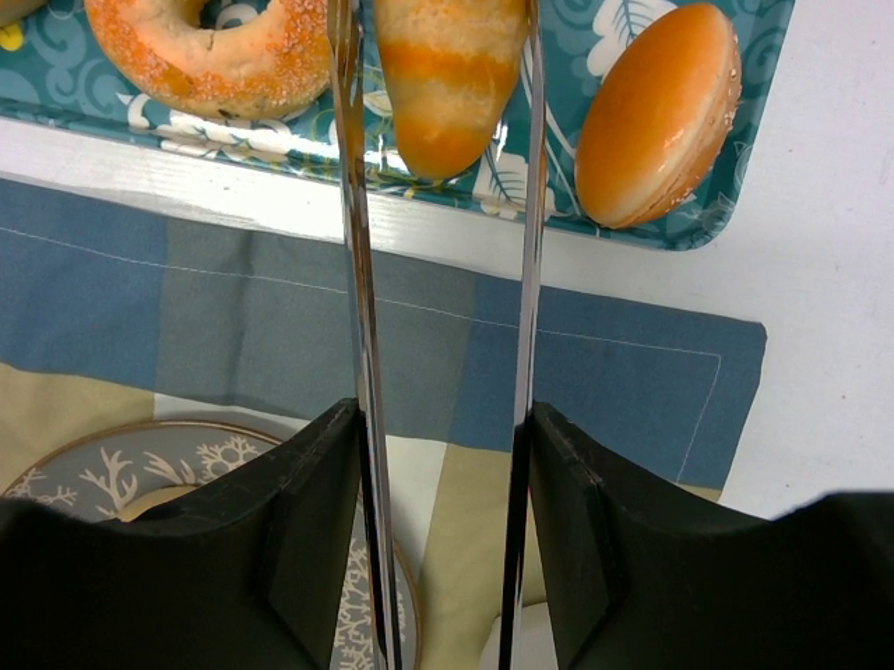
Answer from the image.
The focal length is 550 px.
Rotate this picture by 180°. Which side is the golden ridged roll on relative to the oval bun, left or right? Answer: Right.
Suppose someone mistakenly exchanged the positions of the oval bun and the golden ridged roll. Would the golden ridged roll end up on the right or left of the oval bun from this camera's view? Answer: Right.
